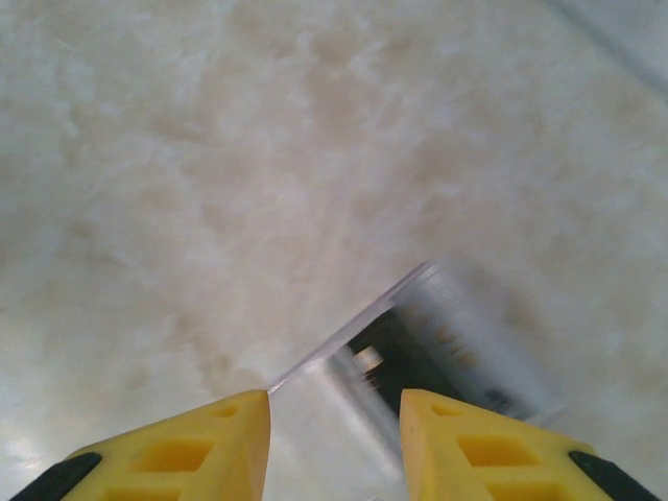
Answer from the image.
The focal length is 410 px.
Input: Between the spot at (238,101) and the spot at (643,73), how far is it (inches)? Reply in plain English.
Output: They're about 14.3 inches apart.
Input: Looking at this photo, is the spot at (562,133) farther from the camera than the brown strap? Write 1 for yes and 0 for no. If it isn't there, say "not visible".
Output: not visible
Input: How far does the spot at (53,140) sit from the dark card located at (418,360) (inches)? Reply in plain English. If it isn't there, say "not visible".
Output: Just about 11.5 inches.
